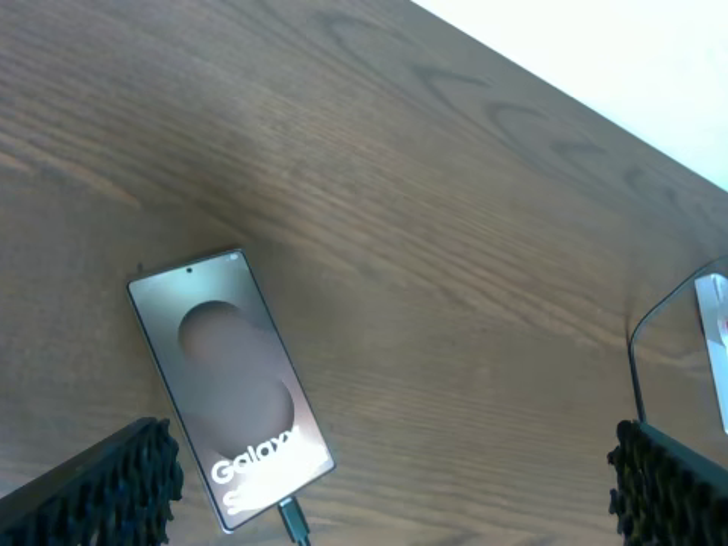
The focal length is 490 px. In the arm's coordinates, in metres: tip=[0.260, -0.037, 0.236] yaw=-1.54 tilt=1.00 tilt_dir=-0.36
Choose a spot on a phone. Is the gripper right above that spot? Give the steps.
Phone: at (243, 410)
Going straight down, the gripper lands at: (188, 482)
Error right in the picture ≈ 0.025 m
Error up in the picture ≈ 0.044 m
Picture right, in the arm's axes = (cos(yaw), sin(yaw)) = (cos(-1.54), sin(-1.54)) = (0.031, -1.000)
Picture up, in the arm's axes = (-sin(yaw), cos(yaw)) = (1.000, 0.031)
Move = error right × picture right + error up × picture up = 0.025 × (0.031, -1.000) + 0.044 × (1.000, 0.031) = (0.045, -0.024) m
Goal = tip + move = (0.260, -0.037) + (0.045, -0.024) = (0.305, -0.061) m
Distance to move = √(0.045² + (-0.024)²) = 0.051 m
Lined up (within 0.02 m)? 0.051 ≥ 0.02, so no
